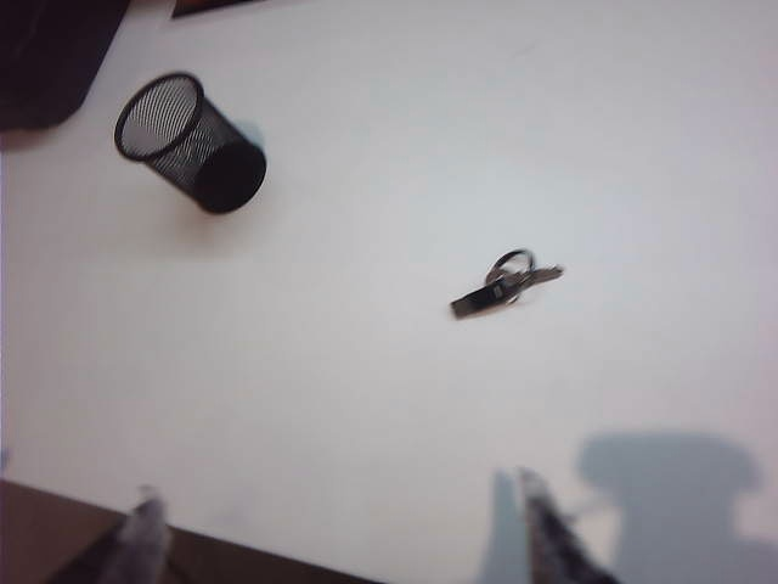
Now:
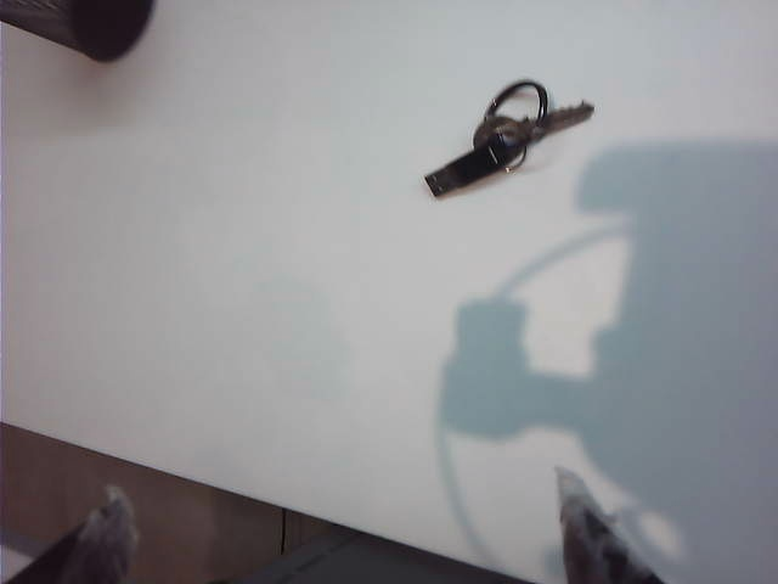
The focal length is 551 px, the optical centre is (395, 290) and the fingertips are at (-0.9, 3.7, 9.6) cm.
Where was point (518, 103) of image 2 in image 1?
[515, 263]
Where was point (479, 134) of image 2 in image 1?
[489, 278]
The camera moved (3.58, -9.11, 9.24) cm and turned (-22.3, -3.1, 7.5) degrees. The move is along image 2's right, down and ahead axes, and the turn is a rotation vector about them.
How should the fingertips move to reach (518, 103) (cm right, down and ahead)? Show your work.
Match in image 1: (515, 263)
Lens distortion: small
With the camera's turn undone = (515, 263) rotated by (22.3, 3.1, -7.5) degrees = (542, 10)
Shift in y = 10 − 103 = -93 px
Pixels from centre = 10 − 290 = -280 px
Depth = (focal length × move down − pixels from centre × move ahead) / shift = (551 × (-9.11) − (-280) × 9.24) / (-93) = (-5019.61 − (-2587.2)) / (-93) = -2432.41 / (-93) = 26.2 cm
Right of the camera = (x − centre x) × depth / focal length = (518 − 395) × 26.2 / 551 = 5.8 cm
Down from the camera = (y − centre y) × depth / focal length = (103 − 290) × 26.2 / 551 = -8.9 cm
Offset = (right, down, depth) − fingertips = (5.8, -8.9, 26.2) − (-0.9, 3.7, 9.6) = (6.7, -12.6, 16.6) cm
Between the fingers? no
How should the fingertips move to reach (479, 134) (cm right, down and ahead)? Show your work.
Match in image 1: (489, 278)
Lens distortion: small
With the camera's turn undone = (489, 278) rotated by (22.3, 3.1, -7.5) degrees = (513, 33)
Shift in y = 33 − 134 = -101 px
Pixels from centre = 33 − 290 = -257 px
Depth = (focal length × move down − pixels from centre × move ahead) / shift = (551 × (-9.11) − (-257) × 9.24) / (-101) = (-5019.61 − (-2374.68)) / (-101) = -2644.93 / (-101) = 26.2 cm
Right of the camera = (x − centre x) × depth / focal length = (479 − 395) × 26.2 / 551 = 4.0 cm
Down from the camera = (y − centre y) × depth / focal length = (134 − 290) × 26.2 / 551 = -7.4 cm
Offset = (right, down, depth) − fingertips = (4.0, -7.4, 26.2) − (-0.9, 3.7, 9.6) = (4.9, -11.1, 16.6) cm
Between the fingers? no
